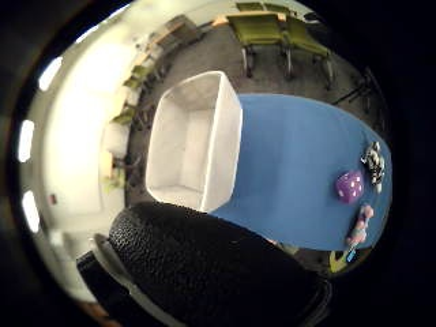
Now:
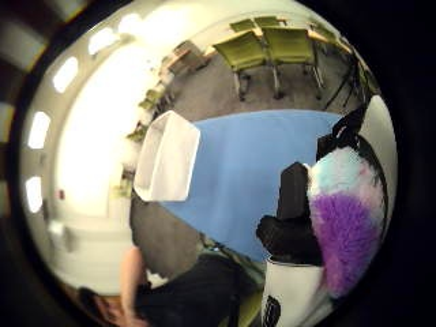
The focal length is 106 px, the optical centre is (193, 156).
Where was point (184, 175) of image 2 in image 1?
[232, 170]
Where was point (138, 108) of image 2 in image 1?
[123, 87]
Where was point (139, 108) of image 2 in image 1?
[124, 87]
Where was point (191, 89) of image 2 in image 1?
[185, 63]
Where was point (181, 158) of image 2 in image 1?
[231, 147]
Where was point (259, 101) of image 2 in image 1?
[268, 80]
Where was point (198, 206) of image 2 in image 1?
[248, 207]
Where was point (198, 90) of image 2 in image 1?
[193, 64]
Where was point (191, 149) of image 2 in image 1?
[237, 133]
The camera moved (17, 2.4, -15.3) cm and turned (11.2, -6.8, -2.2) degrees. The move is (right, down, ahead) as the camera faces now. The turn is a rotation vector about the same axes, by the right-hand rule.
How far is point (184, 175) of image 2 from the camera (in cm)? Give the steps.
Same point in image 1: (232, 170)
Lens distortion: small
With the camera's turn undone = (232, 170) rotated by (-11.2, 6.8, 2.2) degrees = (248, 195)
Shift in x = 248 − 184 = 64 px
Pixels from centre = 248 − 193 = 55 px
Depth = (focal length × move right − pixels from centre × move ahead) / shift = (106 × 17 − 55 × (-15.3)) / 64 = (1802 − (-841.5)) / 64 = 2643.5 / 64 = 41.3 cm
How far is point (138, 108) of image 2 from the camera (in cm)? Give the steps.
Same point in image 1: (123, 87)
Lens distortion: too large to triangulate
Estimated depth ≈ 261.2 cm
